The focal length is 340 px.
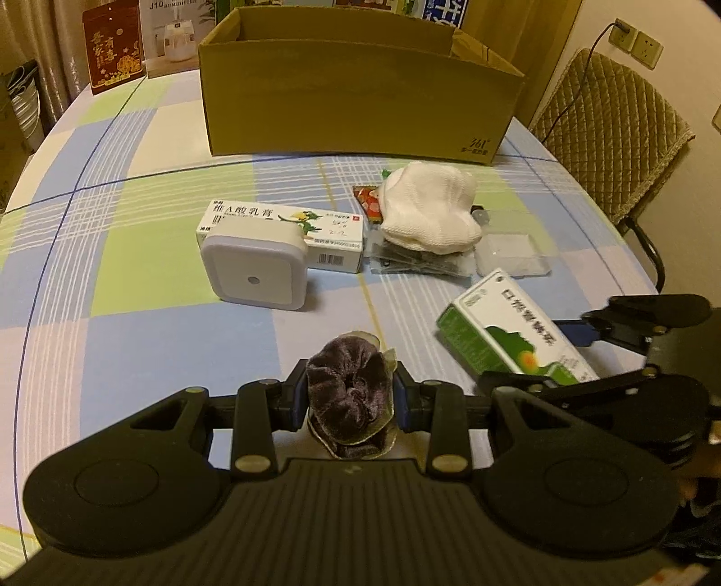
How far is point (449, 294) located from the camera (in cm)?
26.2

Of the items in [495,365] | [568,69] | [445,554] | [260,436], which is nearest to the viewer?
[445,554]

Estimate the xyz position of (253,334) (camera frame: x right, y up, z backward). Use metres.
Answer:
(-0.068, -0.032, -0.218)

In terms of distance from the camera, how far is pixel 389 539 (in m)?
0.042

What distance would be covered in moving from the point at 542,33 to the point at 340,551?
1.131 metres

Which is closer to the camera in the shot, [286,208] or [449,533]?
[449,533]

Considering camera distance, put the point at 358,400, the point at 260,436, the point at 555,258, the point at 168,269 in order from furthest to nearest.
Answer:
the point at 555,258 > the point at 168,269 > the point at 358,400 > the point at 260,436

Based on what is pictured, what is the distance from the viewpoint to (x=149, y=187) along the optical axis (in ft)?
0.937

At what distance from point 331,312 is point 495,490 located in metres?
0.194

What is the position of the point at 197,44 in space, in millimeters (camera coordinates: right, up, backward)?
(-270, 417, -420)

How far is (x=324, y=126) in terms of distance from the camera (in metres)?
0.314

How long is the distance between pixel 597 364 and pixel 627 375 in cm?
15.0

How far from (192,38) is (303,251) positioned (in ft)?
1.708

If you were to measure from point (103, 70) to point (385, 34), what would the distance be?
487 mm

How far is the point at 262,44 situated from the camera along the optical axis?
22.6cm

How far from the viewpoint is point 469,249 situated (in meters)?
0.263

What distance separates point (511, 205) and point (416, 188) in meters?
0.173

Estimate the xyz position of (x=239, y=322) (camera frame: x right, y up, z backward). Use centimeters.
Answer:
(-7.9, -2.5, -22.1)

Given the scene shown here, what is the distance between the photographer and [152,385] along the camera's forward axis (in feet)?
0.604

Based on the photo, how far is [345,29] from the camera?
38.1 cm

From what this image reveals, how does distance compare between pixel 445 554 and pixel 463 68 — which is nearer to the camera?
pixel 445 554

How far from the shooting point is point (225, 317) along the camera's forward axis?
222 millimetres

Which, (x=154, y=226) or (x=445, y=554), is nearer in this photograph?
(x=445, y=554)
